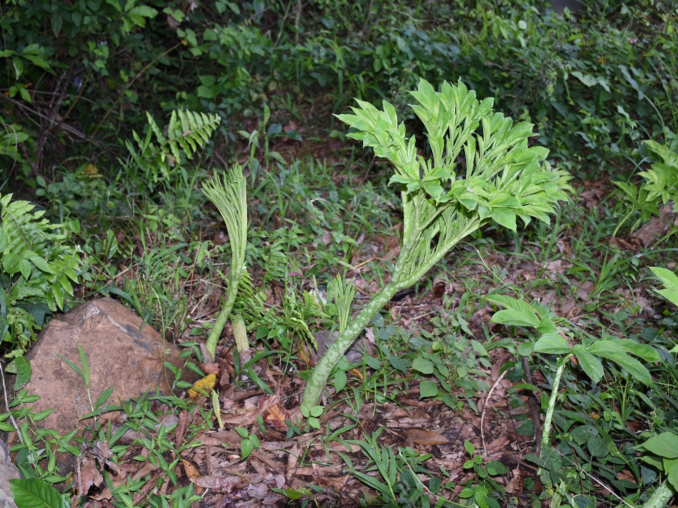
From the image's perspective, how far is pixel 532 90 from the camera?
3653 mm

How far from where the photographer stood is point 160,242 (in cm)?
305

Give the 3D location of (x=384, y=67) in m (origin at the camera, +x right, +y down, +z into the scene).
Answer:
(0.37, -1.54, 3.96)

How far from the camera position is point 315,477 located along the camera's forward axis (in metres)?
2.06

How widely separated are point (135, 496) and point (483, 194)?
5.96 ft

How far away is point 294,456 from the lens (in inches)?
84.0

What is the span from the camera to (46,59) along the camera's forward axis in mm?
3743

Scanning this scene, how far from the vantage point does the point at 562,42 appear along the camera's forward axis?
381cm

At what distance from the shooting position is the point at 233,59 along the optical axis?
388 centimetres

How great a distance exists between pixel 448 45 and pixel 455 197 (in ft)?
9.29

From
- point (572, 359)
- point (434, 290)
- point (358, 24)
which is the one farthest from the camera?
point (358, 24)

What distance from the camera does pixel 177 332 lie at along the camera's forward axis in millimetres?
2682

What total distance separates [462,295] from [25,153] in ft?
11.1

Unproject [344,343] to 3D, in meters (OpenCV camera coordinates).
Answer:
(0.02, 0.38, 2.04)

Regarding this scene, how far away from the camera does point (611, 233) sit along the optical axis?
3258mm

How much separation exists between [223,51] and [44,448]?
10.3 feet

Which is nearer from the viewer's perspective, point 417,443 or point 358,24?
point 417,443

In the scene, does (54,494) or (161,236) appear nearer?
(54,494)

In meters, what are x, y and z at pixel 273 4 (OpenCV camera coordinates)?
(-0.61, -2.34, 4.48)

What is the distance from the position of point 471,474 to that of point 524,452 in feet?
0.91

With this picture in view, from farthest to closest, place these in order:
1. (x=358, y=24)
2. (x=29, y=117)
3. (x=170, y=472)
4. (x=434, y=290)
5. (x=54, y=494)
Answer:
(x=358, y=24) → (x=29, y=117) → (x=434, y=290) → (x=170, y=472) → (x=54, y=494)

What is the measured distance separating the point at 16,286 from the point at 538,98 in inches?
144

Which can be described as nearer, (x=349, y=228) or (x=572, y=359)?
(x=572, y=359)
